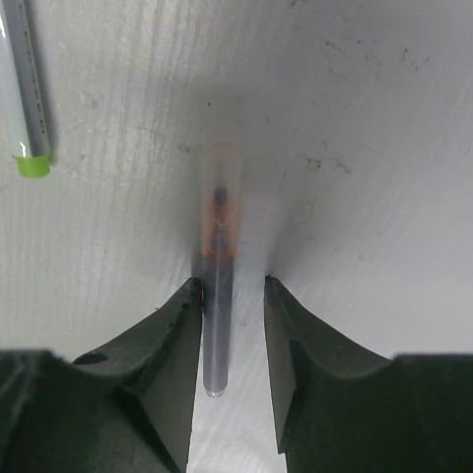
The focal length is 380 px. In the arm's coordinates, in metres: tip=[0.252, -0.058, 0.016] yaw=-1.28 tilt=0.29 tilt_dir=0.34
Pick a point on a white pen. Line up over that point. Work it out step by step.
White pen: at (4, 17)
Where the gripper would land: (233, 284)
Error right in the picture ~ -0.055 m
Error up in the picture ~ 0.091 m
Picture right, in the arm's axes = (cos(yaw), sin(yaw)) = (cos(-1.28), sin(-1.28)) = (0.287, -0.958)
Picture up, in the arm's axes = (-sin(yaw), cos(yaw)) = (0.958, 0.287)
Move = error right * picture right + error up * picture up = -0.055 * (0.287, -0.958) + 0.091 * (0.958, 0.287) = (0.071, 0.079) m
New position = tip + move = (0.252, -0.058) + (0.071, 0.079) = (0.323, 0.021) m
Length of the move = sqrt(0.071**2 + 0.079**2) = 0.106 m
Lined up before the move (within 0.02 m)? 0.106 >= 0.02, so no
